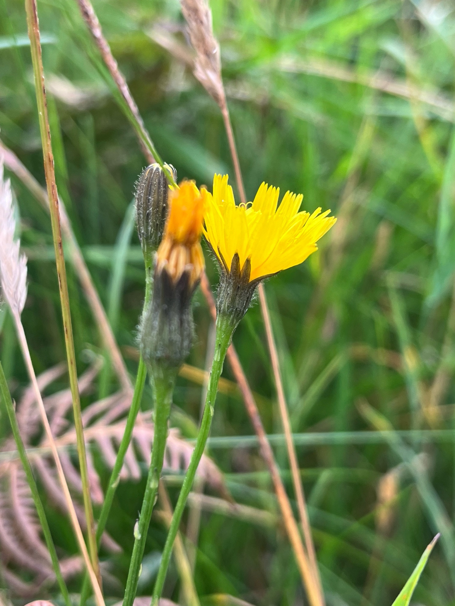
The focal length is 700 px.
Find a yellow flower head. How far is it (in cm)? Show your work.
Position in the image: (261, 229)
Endpoints: (203, 219), (321, 236)
Size in pixels = sqrt((321 - 203)^2 + (236 - 219)^2) = 119 px
Physical size ≈ 2.3 cm
Distance = focal length * physical size / size in pixels = 700 * 2.3 / 119 = 13.5 cm
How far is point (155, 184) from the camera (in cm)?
14.3
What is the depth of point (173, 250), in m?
0.13
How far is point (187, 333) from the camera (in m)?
0.14
